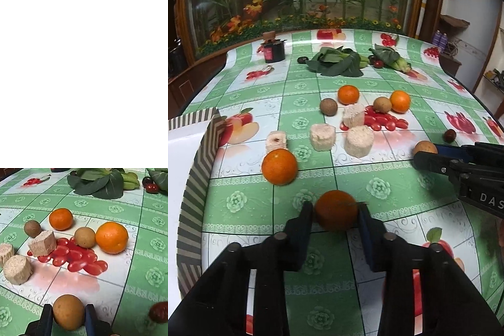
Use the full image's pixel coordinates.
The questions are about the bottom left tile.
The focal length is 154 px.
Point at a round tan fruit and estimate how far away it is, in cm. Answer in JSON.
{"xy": [68, 312], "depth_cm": 10.9}
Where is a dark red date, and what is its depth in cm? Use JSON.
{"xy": [163, 312], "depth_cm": 10.1}
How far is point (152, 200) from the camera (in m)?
0.223
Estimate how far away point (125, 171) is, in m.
0.324
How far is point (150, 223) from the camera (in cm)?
18.2
